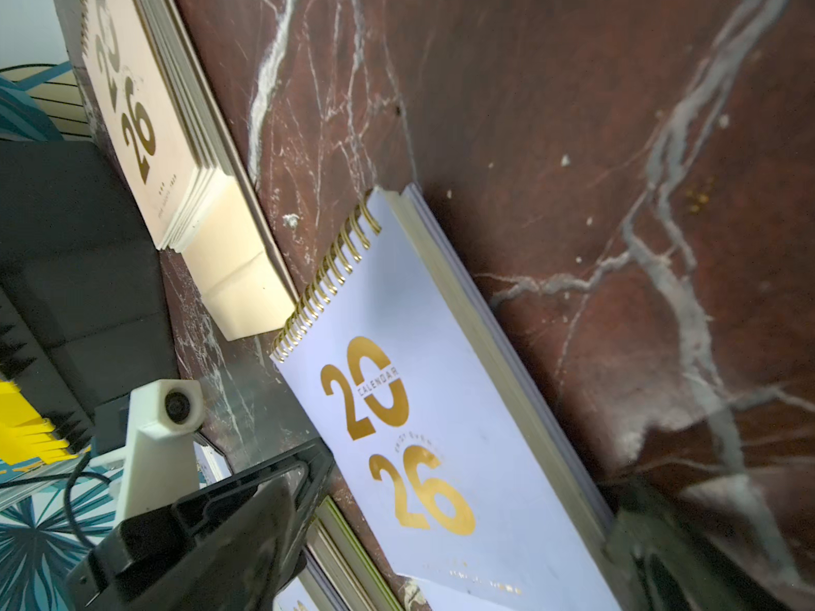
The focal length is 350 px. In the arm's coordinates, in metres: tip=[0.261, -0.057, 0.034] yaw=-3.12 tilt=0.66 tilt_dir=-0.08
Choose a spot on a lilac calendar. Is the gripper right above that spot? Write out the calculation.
Lilac calendar: pixel (439, 420)
Going straight down, the gripper lands at: (484, 462)
Offset right in the picture ≈ -0.019 m
Offset up in the picture ≈ 0.003 m
Picture right, in the arm's axes = (cos(yaw), sin(yaw)) = (cos(-3.12), sin(-3.12)) = (-1.000, -0.022)
Picture up, in the arm's axes = (-sin(yaw), cos(yaw)) = (0.022, -1.000)
Move = offset right × picture right + offset up × picture up = -0.019 × (-1.000, -0.022) + 0.003 × (0.022, -1.000) = (0.019, -0.003) m
Target = tip + move = (0.261, -0.057) + (0.019, -0.003) = (0.280, -0.060) m
Distance to move = √(0.019² + (-0.003)²) = 0.019 m
Lined up (within 0.02 m)? 0.019 < 0.02, so yes
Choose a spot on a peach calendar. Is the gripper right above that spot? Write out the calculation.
Peach calendar: pixel (145, 127)
Going straight down, the gripper lands at: (484, 462)
Offset right in the picture ≈ -0.229 m
Offset up in the picture ≈ 0.088 m
Picture right, in the arm's axes = (cos(yaw), sin(yaw)) = (cos(-3.12), sin(-3.12)) = (-1.000, -0.022)
Picture up, in the arm's axes = (-sin(yaw), cos(yaw)) = (0.022, -1.000)
Move = offset right × picture right + offset up × picture up = -0.229 × (-1.000, -0.022) + 0.088 × (0.022, -1.000) = (0.231, -0.083) m
Target = tip + move = (0.261, -0.057) + (0.231, -0.083) = (0.492, -0.140) m
Distance to move = √(0.231² + (-0.083)²) = 0.245 m
Lined up (within 0.02 m)? 0.245 ≥ 0.02, so no
